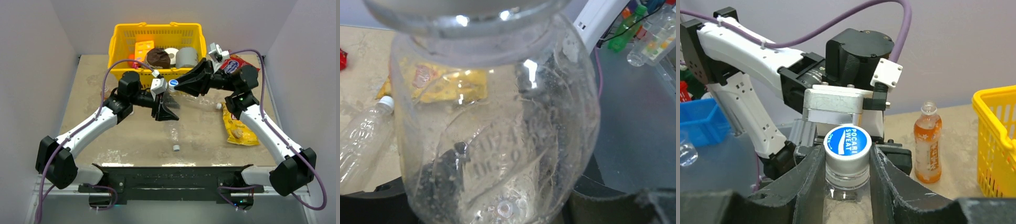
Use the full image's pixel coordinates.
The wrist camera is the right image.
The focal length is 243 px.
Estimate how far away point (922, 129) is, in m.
0.498
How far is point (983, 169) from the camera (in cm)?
49.3
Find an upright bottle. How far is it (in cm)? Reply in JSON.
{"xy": [928, 145], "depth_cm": 50.8}
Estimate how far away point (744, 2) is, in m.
0.645
